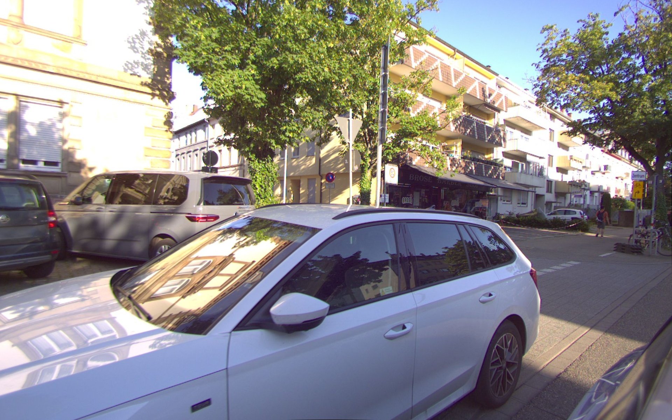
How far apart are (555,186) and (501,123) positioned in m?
18.0

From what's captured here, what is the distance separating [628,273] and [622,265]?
1503 mm

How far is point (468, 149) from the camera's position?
26208 mm

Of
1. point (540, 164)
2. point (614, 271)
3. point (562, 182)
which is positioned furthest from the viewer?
point (562, 182)

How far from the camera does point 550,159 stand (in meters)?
37.7

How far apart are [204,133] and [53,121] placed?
33.8m

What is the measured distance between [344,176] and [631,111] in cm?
1441

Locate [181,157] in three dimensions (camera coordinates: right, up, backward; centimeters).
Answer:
(-2075, 645, -4790)

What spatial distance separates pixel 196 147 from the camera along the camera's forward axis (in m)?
42.9

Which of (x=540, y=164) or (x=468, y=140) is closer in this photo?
(x=468, y=140)

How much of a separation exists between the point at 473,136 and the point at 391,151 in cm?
1180

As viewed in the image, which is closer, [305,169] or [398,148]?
[398,148]

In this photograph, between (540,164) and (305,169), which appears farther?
(540,164)

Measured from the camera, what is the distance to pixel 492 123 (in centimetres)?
2827

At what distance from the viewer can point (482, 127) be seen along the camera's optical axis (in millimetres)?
24531

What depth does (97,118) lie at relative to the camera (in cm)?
1015

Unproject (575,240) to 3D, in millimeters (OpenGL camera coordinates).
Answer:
(10966, -1483, -15636)

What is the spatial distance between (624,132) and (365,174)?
1227 cm

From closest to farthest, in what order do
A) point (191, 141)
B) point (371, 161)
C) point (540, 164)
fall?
point (371, 161) → point (540, 164) → point (191, 141)

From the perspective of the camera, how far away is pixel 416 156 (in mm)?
19751

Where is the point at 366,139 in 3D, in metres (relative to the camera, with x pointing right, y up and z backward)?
(1.85, 3.33, -18.12)

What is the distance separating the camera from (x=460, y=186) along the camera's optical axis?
2507cm

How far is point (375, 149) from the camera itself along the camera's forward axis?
58.3ft
